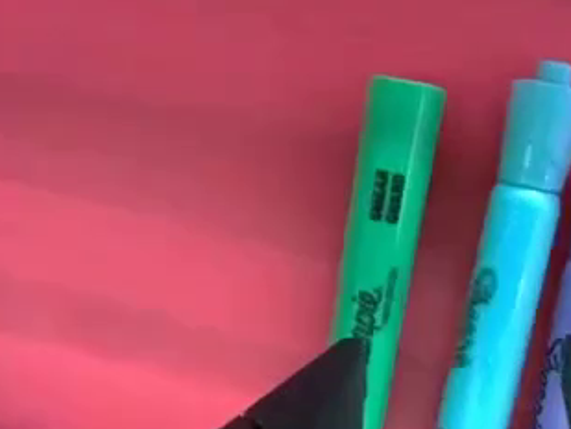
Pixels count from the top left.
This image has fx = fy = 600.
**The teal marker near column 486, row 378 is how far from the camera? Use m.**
Estimated at 0.134 m.

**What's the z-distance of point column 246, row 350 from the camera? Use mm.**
169 mm, roughly.

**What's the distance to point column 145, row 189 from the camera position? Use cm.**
It's 16.7 cm away.

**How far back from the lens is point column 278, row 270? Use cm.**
Close to 16.4 cm.

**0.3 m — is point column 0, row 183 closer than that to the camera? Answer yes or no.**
Yes.

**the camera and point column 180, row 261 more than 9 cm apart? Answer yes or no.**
Yes.

